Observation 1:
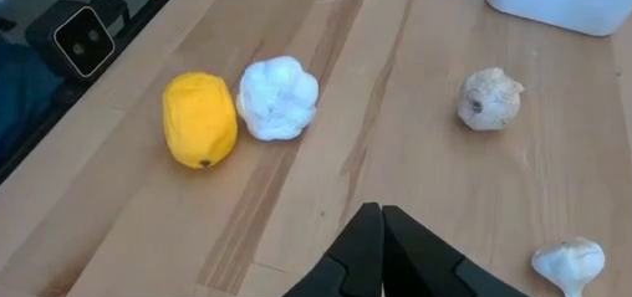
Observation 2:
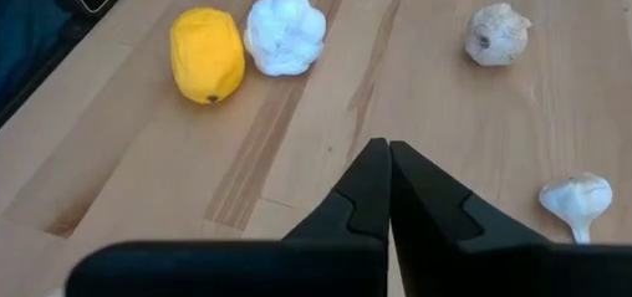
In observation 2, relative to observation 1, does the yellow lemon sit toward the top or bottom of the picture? top
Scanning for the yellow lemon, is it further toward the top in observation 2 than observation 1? yes
